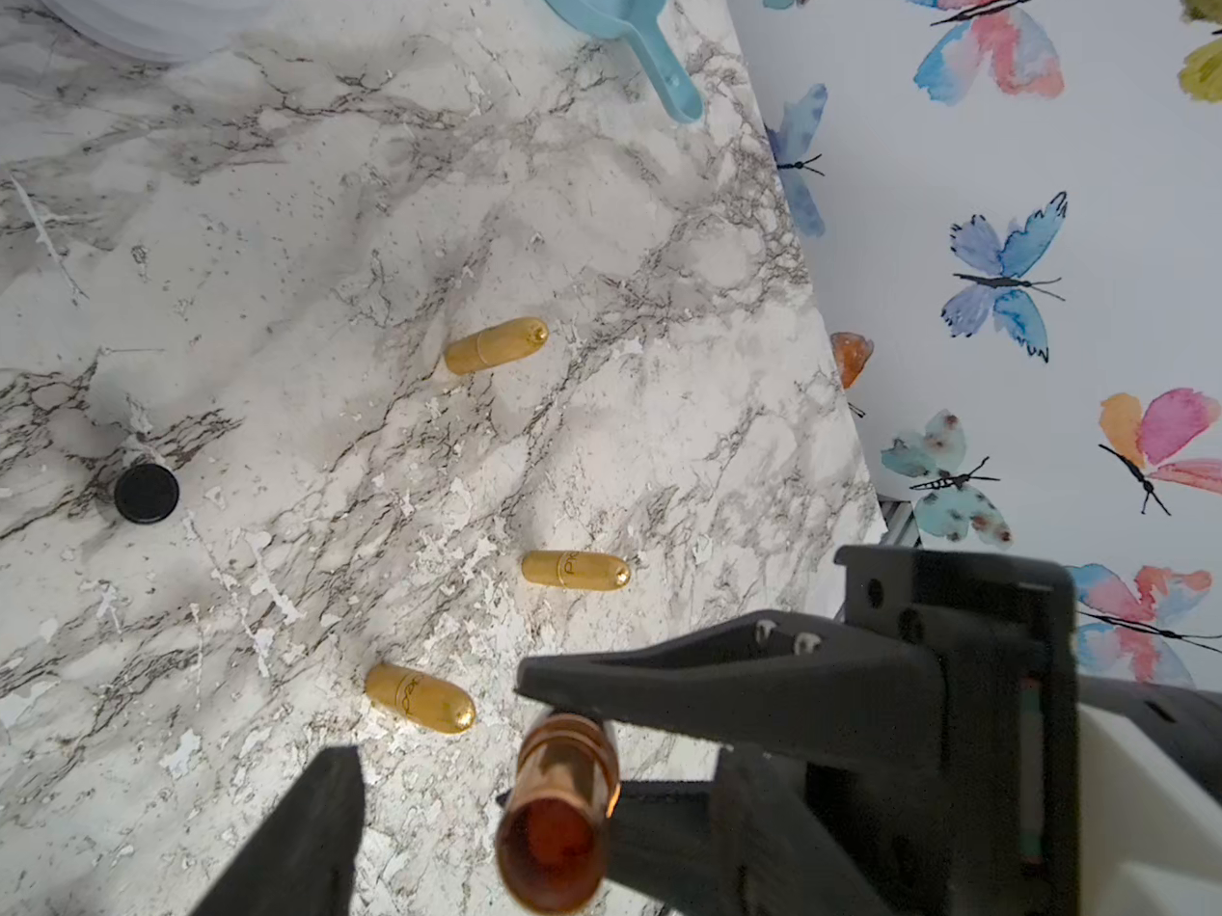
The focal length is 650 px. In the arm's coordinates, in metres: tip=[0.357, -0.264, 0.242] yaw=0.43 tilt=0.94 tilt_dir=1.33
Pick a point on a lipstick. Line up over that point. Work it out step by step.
Lipstick: pixel (558, 819)
Where the gripper would land: (176, 639)
Gap right in the image ~ 0.020 m
Gap up in the image ~ -0.015 m
Image right, in the arm's axes = (cos(yaw), sin(yaw)) = (cos(0.43), sin(0.43)) = (0.909, 0.417)
Image up, in the arm's axes = (-sin(yaw), cos(yaw)) = (-0.417, 0.909)
Move = gap right * image right + gap up * image up = 0.020 * (0.909, 0.417) + (-0.015) * (-0.417, 0.909) = (0.024, -0.005) m
Target = tip + move = (0.357, -0.264) + (0.024, -0.005) = (0.381, -0.269) m
Distance to move = sqrt(0.024**2 + (-0.005)**2) = 0.025 m
Lined up already (within 0.02 m)? 0.025 >= 0.02, so no
